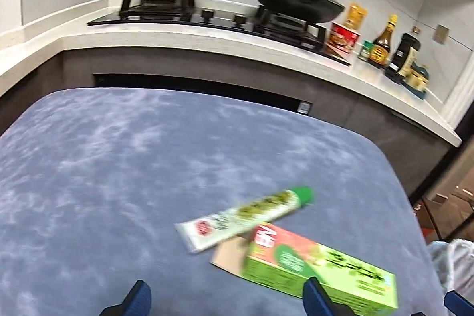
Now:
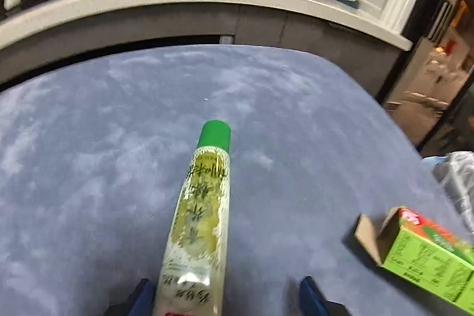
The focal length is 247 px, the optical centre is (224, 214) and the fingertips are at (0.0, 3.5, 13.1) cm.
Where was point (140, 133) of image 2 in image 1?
[235, 162]
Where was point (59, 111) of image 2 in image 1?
[178, 124]
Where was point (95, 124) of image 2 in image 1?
[205, 144]
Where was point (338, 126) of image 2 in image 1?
[361, 194]
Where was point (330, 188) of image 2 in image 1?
[339, 231]
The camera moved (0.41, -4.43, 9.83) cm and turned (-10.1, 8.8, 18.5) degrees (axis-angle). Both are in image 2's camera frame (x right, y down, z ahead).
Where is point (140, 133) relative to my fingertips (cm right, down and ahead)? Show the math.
Match in image 1: (235, 162)
Lens distortion: too large to triangulate
Estimated depth: about 16.9 cm
Right of the camera: about -6.2 cm
Down from the camera: about -6.0 cm
Offset = (right, down, depth) - fingertips = (-6.2, -6.0, 16.9) - (0.0, 3.5, 13.1) = (-6.2, -9.5, 3.8) cm
Would the fingertips close on that exact spot? no
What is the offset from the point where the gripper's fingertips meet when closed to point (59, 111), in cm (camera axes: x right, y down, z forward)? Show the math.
Match in image 1: (178, 124)
Lens distortion: too large to triangulate
Estimated depth: about 17.7 cm
Right of the camera: about -15.4 cm
Down from the camera: about -9.6 cm
Offset = (right, down, depth) - fingertips = (-15.4, -9.6, 17.7) - (0.0, 3.5, 13.1) = (-15.4, -13.1, 4.6) cm
Would the fingertips close on that exact spot? no
